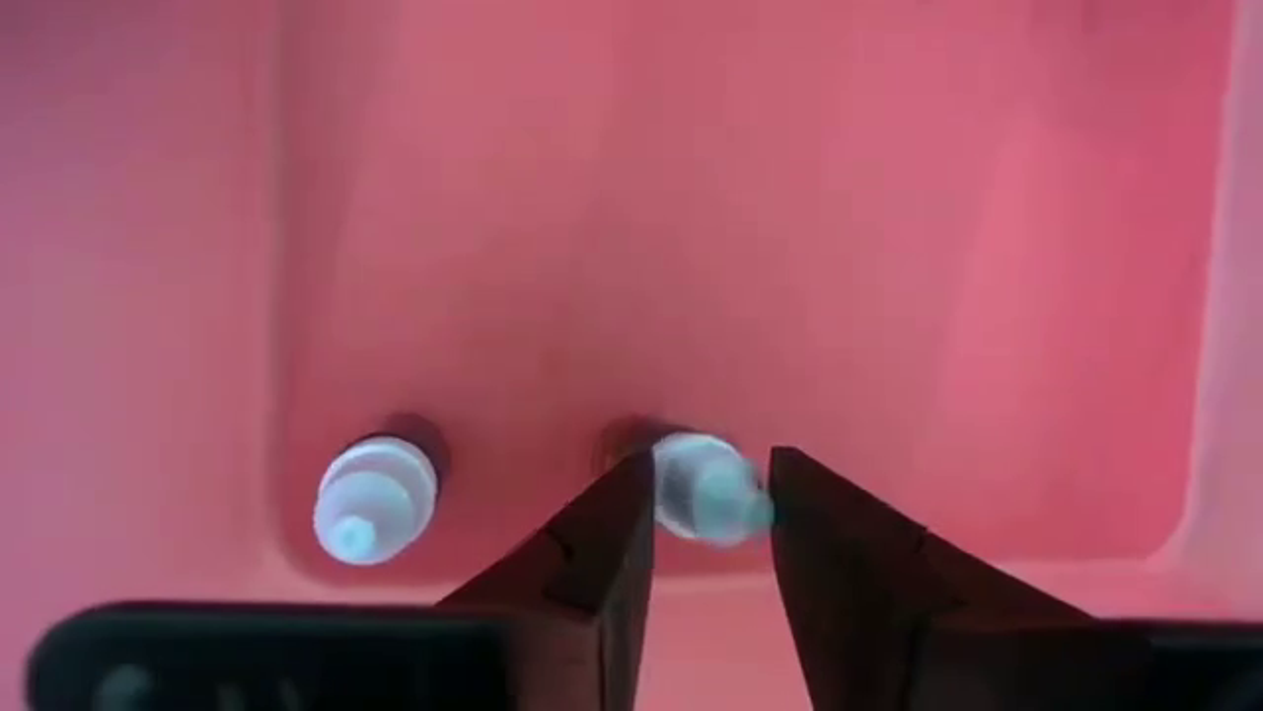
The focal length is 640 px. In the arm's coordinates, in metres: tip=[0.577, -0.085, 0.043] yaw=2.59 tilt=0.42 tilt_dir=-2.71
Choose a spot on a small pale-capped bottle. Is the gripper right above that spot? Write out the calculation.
Small pale-capped bottle: at (705, 486)
Where the gripper would land: (696, 473)
Gap right in the picture ≈ -0.002 m
Gap up in the picture ≈ 0.000 m
Picture right, in the arm's axes = (cos(yaw), sin(yaw)) = (cos(2.59), sin(2.59)) = (-0.852, 0.524)
Picture up, in the arm's axes = (-sin(yaw), cos(yaw)) = (-0.524, -0.852)
Move = gap right × picture right + gap up × picture up = -0.002 × (-0.852, 0.524) + 0.000 × (-0.524, -0.852) = (0.002, -0.001) m
New position = tip + move = (0.577, -0.085) + (0.002, -0.001) = (0.579, -0.086) m
Length of the move = √(0.002² + (-0.001)²) = 0.002 m
Lined up (within 0.02 m)? 0.002 < 0.02, so yes
